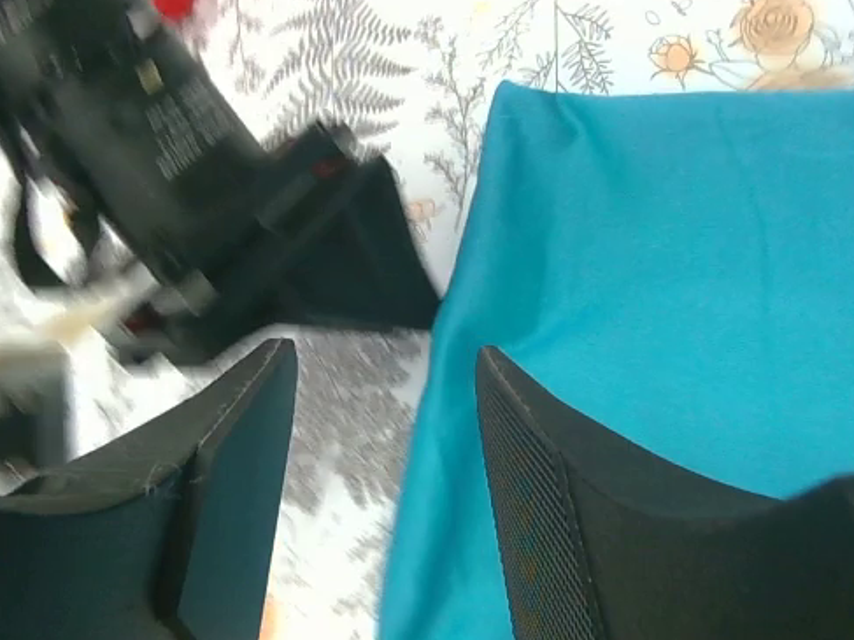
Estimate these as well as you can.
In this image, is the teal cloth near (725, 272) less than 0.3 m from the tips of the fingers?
Yep
